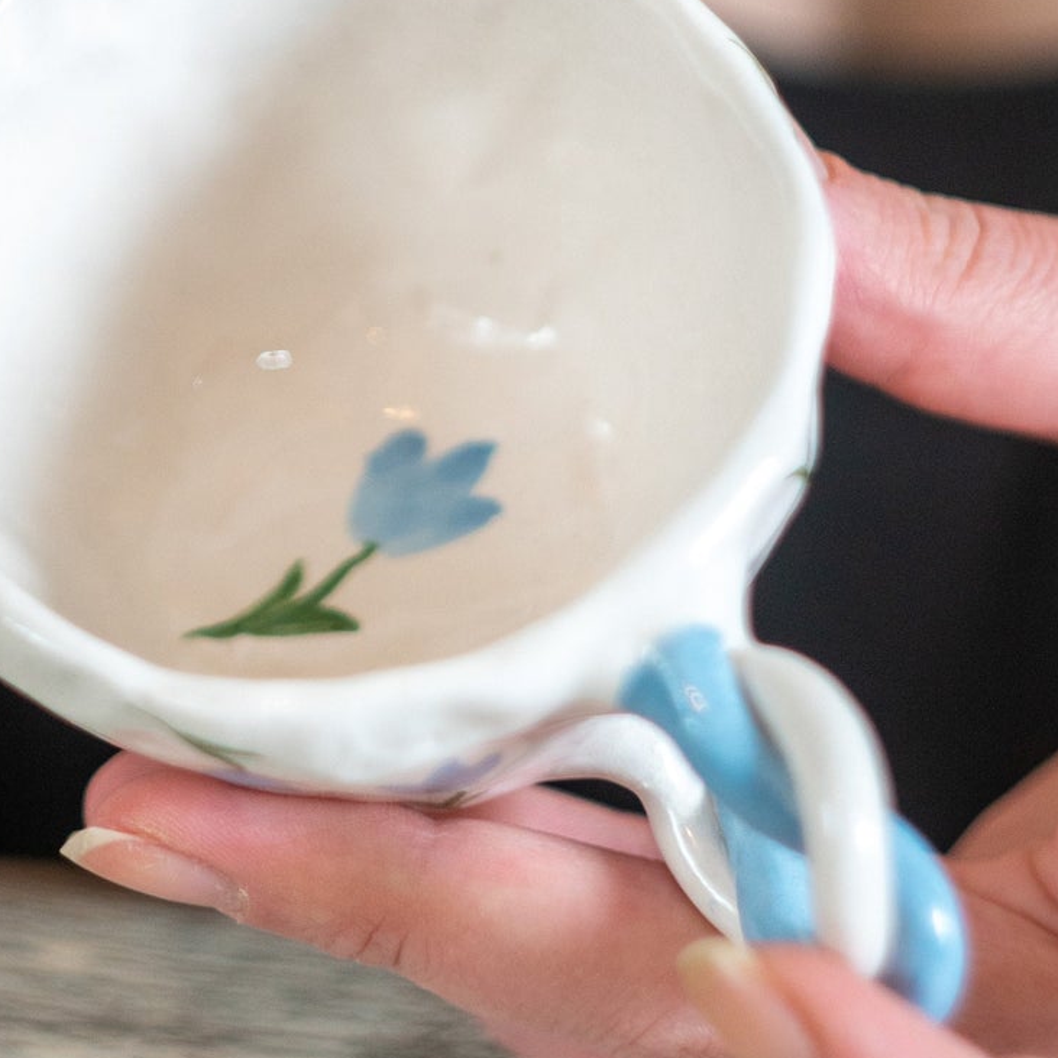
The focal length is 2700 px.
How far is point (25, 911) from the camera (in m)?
0.290
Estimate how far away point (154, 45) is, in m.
0.274
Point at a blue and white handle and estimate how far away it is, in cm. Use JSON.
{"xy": [773, 808], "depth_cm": 21.5}
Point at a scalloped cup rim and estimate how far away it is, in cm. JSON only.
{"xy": [391, 692], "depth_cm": 21.9}
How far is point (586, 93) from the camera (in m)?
0.270
